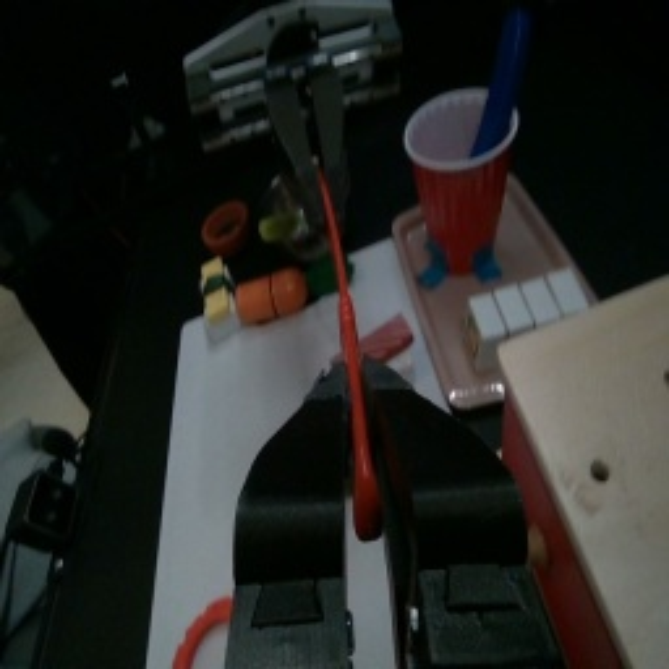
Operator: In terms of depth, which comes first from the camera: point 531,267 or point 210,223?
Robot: The nearer one is point 531,267.
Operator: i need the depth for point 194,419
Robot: It's roughly 433 millimetres from the lens.
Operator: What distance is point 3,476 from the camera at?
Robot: Looks like 659 millimetres.
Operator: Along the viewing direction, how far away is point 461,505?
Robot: The camera is 71 millimetres from point 461,505.
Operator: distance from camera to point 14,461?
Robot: It's about 684 millimetres away.
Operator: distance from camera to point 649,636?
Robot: Around 167 millimetres.
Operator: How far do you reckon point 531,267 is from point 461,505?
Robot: Just about 400 millimetres.
